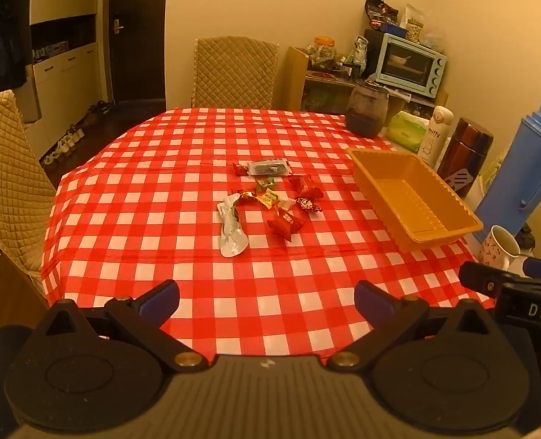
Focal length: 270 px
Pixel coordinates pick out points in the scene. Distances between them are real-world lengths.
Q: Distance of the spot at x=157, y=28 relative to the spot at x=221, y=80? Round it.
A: 196 cm.
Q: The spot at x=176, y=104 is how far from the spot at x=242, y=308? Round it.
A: 150 cm.
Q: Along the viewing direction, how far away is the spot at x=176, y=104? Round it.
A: 146 cm.
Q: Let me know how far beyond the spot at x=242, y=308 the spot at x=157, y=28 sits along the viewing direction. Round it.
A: 187 cm.
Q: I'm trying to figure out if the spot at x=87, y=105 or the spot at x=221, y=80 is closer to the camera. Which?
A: The spot at x=221, y=80.
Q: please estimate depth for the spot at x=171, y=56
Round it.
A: 126 cm.
